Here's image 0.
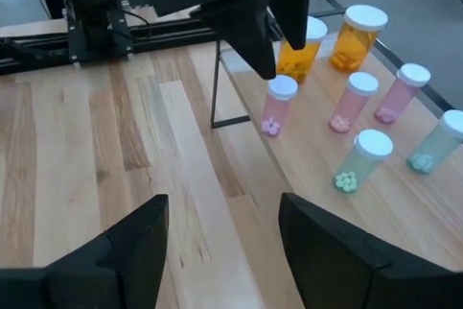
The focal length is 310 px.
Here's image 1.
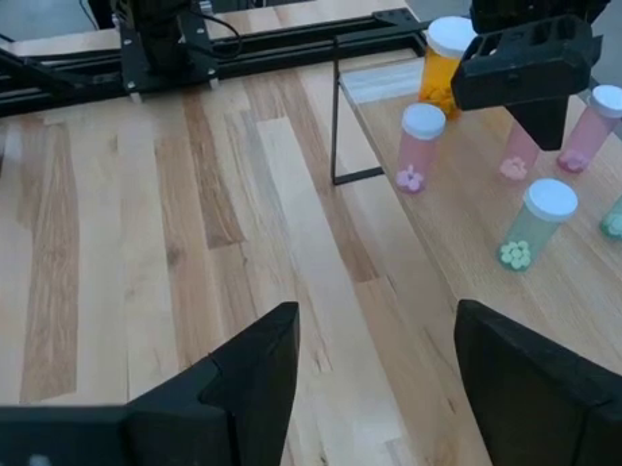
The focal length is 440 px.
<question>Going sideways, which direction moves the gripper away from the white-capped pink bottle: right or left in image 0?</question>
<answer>left</answer>
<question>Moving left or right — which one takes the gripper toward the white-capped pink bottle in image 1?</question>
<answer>right</answer>
